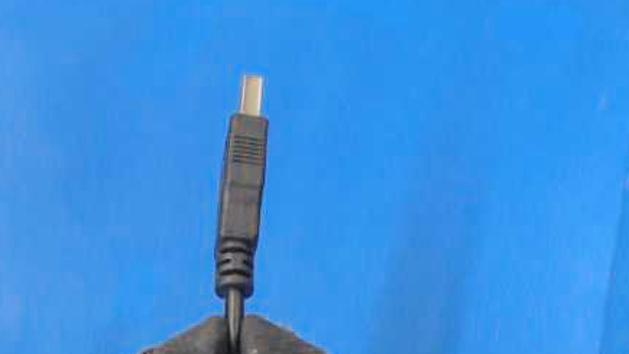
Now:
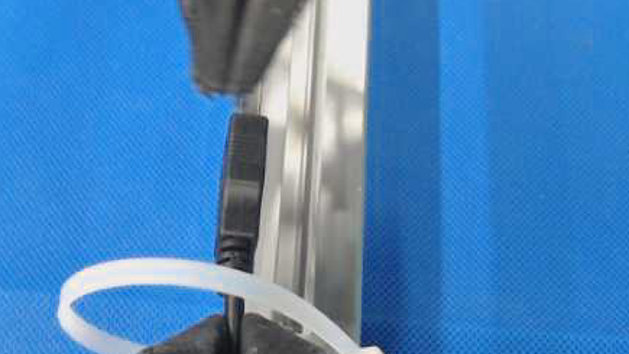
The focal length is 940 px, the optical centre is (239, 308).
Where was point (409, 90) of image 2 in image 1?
out of view
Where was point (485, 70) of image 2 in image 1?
out of view
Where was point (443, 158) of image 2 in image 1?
out of view
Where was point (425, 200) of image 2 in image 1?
out of view
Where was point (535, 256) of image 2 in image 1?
out of view
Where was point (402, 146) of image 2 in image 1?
out of view
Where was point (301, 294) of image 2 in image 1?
out of view
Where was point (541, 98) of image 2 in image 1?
out of view
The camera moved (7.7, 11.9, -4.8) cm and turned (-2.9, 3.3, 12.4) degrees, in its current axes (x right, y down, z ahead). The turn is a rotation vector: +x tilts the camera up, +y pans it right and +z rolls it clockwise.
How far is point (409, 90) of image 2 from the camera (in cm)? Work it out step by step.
Match in image 1: out of view, so can't triangulate
Depth by eye ≈ 25.8 cm
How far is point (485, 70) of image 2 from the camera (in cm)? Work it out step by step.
Match in image 1: out of view, so can't triangulate
Depth by eye ≈ 26.1 cm
